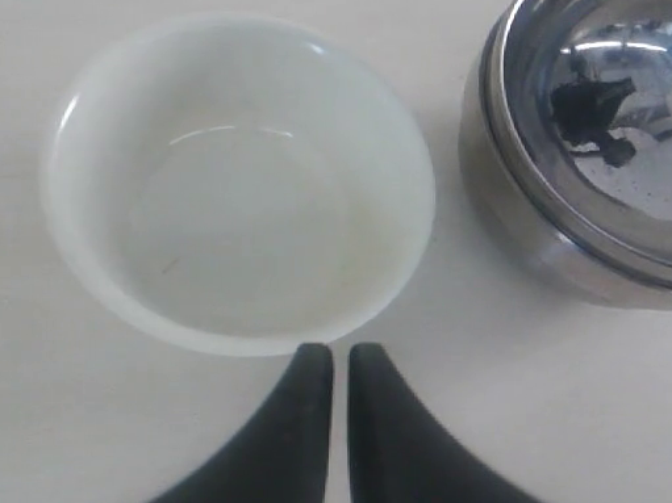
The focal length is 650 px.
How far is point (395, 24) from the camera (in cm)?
32.7
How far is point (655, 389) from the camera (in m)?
0.270
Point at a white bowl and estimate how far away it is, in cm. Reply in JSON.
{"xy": [240, 177], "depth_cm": 26.1}
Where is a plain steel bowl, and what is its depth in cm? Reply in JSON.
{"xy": [596, 76], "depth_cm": 26.1}
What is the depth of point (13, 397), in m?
0.221
